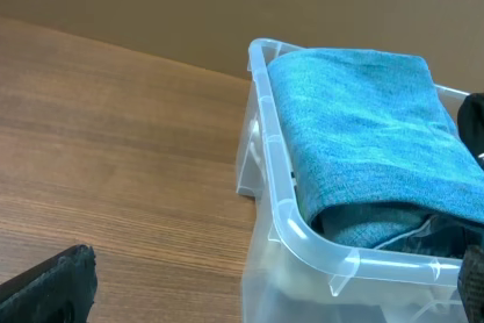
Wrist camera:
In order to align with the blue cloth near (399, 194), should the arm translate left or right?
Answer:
Compared with the jaws, the blue cloth near (399, 194) is off to the right.
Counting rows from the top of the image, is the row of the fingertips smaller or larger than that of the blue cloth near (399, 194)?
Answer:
The row number is larger for the fingertips.
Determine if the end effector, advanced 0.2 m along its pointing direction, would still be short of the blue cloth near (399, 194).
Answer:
nope
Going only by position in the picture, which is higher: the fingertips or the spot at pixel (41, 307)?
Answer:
The fingertips are higher in the picture.
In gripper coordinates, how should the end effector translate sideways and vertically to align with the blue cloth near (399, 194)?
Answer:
To center the blue cloth near (399, 194) on the tool axis, the gripper moves 0.067 m to the right and 0.052 m down.
